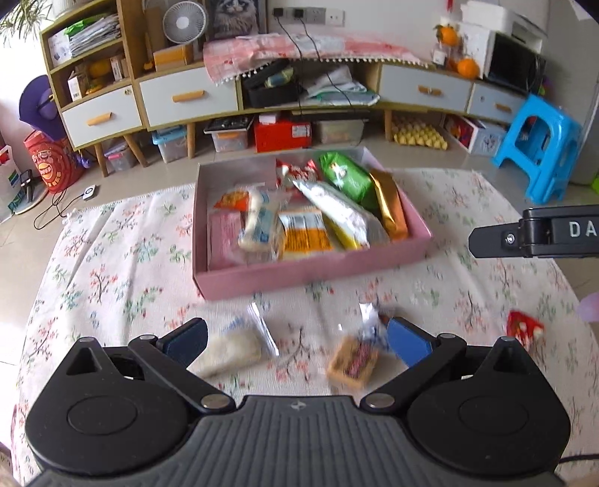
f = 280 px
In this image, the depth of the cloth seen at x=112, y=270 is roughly 0.299 meters.
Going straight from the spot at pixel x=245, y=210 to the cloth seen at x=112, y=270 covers 0.190 meters.
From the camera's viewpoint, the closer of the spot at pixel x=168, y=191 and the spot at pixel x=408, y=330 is the spot at pixel x=408, y=330.
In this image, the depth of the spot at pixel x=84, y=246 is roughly 0.322 meters.
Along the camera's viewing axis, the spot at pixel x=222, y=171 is 0.371 meters out.
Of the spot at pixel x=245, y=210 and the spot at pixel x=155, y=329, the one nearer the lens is the spot at pixel x=155, y=329.
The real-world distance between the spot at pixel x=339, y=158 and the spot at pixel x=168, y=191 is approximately 0.258 meters.
